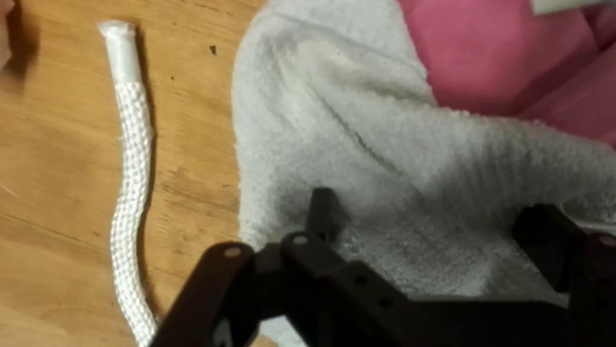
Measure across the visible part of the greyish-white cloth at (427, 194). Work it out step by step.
Real size ≈ 14.0 cm
Endpoints: (235, 60), (536, 270)
Size in pixels = √((536 - 235)² + (270 - 60)²) = 367 px
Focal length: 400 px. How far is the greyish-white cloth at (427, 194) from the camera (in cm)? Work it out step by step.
Distance = focal length · real size / size in pixels = 400 · 14.0 / 367 = 15.3 cm
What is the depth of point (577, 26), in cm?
15.0
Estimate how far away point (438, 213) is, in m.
0.151
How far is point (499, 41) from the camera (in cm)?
15.4
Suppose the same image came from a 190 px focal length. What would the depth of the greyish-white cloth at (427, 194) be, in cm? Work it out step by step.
Distance = focal length · real size / size in pixels = 190 · 14.0 / 367 = 7.2 cm
